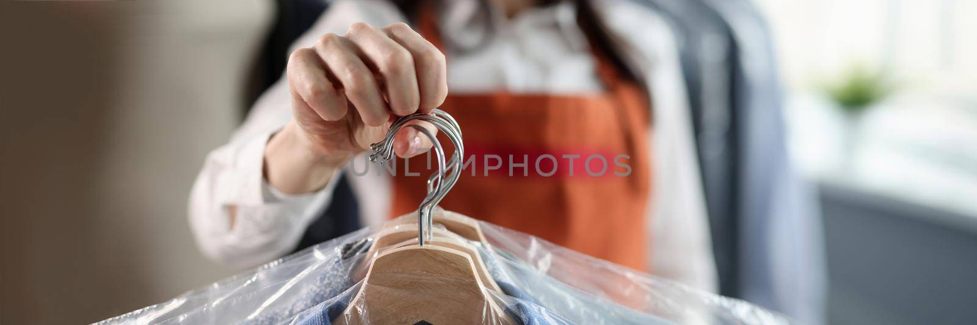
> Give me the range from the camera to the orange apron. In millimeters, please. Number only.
894
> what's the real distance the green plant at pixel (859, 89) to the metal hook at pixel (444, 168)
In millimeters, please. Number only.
1562
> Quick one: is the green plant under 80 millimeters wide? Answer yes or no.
No
